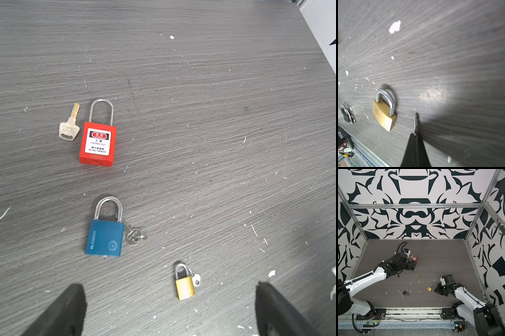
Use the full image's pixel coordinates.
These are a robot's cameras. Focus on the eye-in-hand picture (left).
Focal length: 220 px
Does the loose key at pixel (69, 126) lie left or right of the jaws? Left.
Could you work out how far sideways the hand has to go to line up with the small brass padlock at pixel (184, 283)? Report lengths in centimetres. Right 2.1 cm.
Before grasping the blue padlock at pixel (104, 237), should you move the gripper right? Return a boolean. False
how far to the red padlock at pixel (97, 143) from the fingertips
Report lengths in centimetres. Approximately 21.1 cm.
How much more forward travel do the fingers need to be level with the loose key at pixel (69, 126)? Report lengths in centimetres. Approximately 21.7 cm.
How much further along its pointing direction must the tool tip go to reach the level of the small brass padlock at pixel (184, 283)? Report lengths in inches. Approximately 4.5 in.
